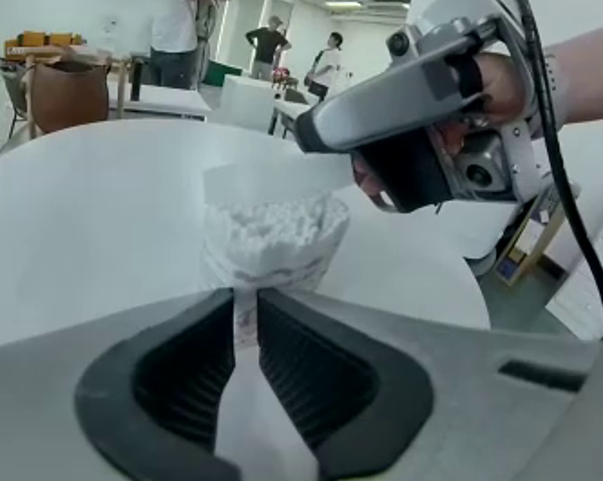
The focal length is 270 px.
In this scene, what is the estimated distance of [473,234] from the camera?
4.265ft

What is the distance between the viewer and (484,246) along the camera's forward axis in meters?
1.372

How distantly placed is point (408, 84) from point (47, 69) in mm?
938

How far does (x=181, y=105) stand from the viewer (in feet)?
3.415

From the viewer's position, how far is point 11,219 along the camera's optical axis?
14.0cm

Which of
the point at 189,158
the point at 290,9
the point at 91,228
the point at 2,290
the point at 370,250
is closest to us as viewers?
the point at 2,290

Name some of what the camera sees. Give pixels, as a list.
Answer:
- clear cotton swab container [274, 234]
- pale translucent lid [274, 179]

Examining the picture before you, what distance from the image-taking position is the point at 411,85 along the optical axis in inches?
4.39

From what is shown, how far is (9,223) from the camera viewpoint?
0.137 meters

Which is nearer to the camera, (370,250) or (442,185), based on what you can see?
(442,185)

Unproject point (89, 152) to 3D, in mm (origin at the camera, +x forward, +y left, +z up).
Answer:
(243, 240, 88)

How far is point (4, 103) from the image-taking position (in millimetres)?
1775

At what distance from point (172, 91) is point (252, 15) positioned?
415.7 centimetres

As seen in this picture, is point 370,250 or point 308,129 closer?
point 308,129

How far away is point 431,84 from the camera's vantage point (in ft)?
0.367

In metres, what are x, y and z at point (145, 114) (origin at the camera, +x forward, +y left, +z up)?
(0.969, 0.671, 0.521)

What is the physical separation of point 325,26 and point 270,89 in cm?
208.3

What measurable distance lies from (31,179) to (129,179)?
9.8 cm
